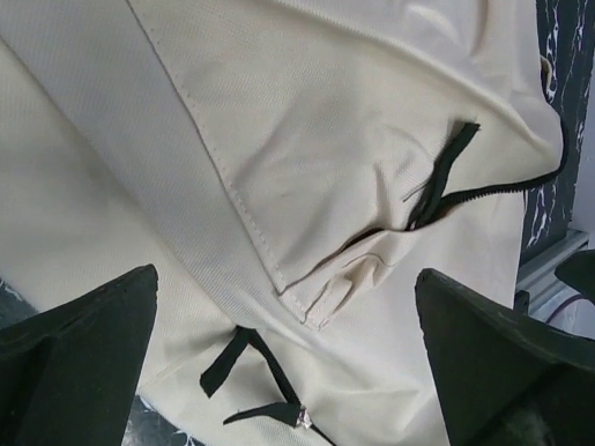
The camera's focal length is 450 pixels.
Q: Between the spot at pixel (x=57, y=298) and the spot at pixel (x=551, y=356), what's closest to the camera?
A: the spot at pixel (x=551, y=356)
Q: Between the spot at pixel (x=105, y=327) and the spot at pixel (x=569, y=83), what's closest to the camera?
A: the spot at pixel (x=105, y=327)
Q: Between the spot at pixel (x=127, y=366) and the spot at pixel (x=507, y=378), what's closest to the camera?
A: the spot at pixel (x=507, y=378)
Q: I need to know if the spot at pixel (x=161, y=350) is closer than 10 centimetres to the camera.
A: no
